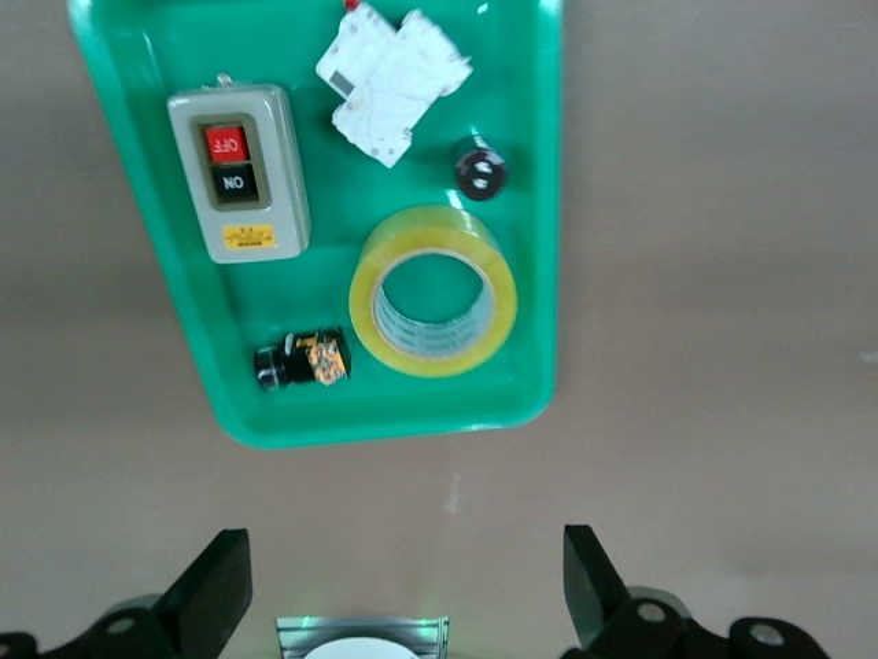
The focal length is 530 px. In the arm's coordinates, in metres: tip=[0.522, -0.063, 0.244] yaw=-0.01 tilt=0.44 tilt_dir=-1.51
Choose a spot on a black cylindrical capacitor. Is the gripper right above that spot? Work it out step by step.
Black cylindrical capacitor: pixel (480, 170)
Going straight down, the gripper lands at: (415, 246)
Gap right in the image ≈ 0.041 m
Gap up in the image ≈ 0.063 m
Image right, in the arm's axes = (cos(yaw), sin(yaw)) = (cos(-0.01), sin(-0.01)) = (1.000, -0.010)
Image up, in the arm's axes = (-sin(yaw), cos(yaw)) = (0.010, 1.000)
Move = gap right × image right + gap up × image up = 0.041 × (1.000, -0.010) + 0.063 × (0.010, 1.000) = (0.042, 0.063) m
Target = tip + move = (0.522, -0.063) + (0.042, 0.063) = (0.564, 0.000) m
Distance to move = √(0.042² + 0.063²) = 0.076 m
Lined up (within 0.02 m)? 0.076 ≥ 0.02, so no
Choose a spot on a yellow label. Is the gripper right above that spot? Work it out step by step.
Yellow label: pixel (257, 236)
Going straight down, the gripper lands at: (415, 246)
Gap right in the image ≈ -0.094 m
Gap up in the image ≈ 0.028 m
Image right, in the arm's axes = (cos(yaw), sin(yaw)) = (cos(-0.01), sin(-0.01)) = (1.000, -0.010)
Image up, in the arm's axes = (-sin(yaw), cos(yaw)) = (0.010, 1.000)
Move = gap right × image right + gap up × image up = -0.094 × (1.000, -0.010) + 0.028 × (0.010, 1.000) = (-0.094, 0.029) m
Target = tip + move = (0.522, -0.063) + (-0.094, 0.029) = (0.428, -0.034) m
Distance to move = √((-0.094)² + 0.029²) = 0.098 m
Lined up (within 0.02 m)? 0.098 ≥ 0.02, so no
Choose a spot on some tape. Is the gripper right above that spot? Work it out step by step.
Tape: pixel (419, 349)
Going straight down, the gripper lands at: (415, 246)
Gap right in the image ≈ 0.001 m
Gap up in the image ≈ -0.064 m
Image right, in the arm's axes = (cos(yaw), sin(yaw)) = (cos(-0.01), sin(-0.01)) = (1.000, -0.010)
Image up, in the arm's axes = (-sin(yaw), cos(yaw)) = (0.010, 1.000)
Move = gap right × image right + gap up × image up = 0.001 × (1.000, -0.010) + (-0.064) × (0.010, 1.000) = (0.000, -0.064) m
Target = tip + move = (0.522, -0.063) + (0.000, -0.064) = (0.522, -0.127) m
Distance to move = √(0.000² + (-0.064)²) = 0.064 m
Lined up (within 0.02 m)? 0.064 ≥ 0.02, so no
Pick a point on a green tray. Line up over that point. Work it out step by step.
Green tray: pixel (147, 48)
Going straight down, the gripper lands at: (415, 246)
Gap right in the image ≈ -0.151 m
Gap up in the image ≈ 0.129 m
Image right, in the arm's axes = (cos(yaw), sin(yaw)) = (cos(-0.01), sin(-0.01)) = (1.000, -0.010)
Image up, in the arm's axes = (-sin(yaw), cos(yaw)) = (0.010, 1.000)
Move = gap right × image right + gap up × image up = -0.151 × (1.000, -0.010) + 0.129 × (0.010, 1.000) = (-0.150, 0.131) m
Target = tip + move = (0.522, -0.063) + (-0.150, 0.131) = (0.372, 0.068) m
Distance to move = √((-0.150)² + 0.131²) = 0.199 m
Lined up before the move (within 0.02 m)? 0.199 ≥ 0.02, so no
